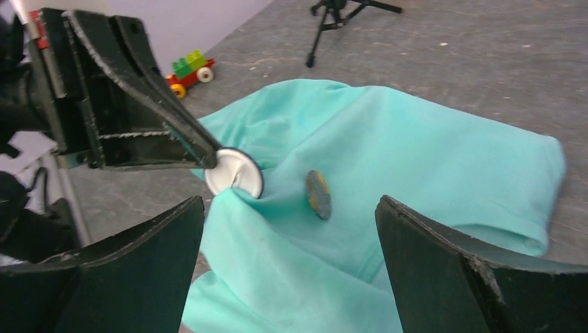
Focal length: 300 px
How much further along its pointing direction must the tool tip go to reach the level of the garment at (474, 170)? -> 3.9 inches
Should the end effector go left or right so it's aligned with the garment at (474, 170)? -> right
